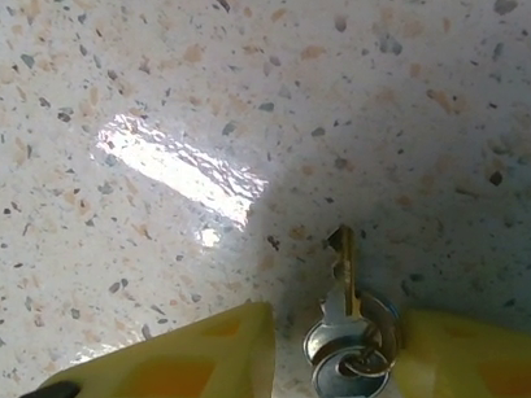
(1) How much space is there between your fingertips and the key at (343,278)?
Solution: 1.1 cm
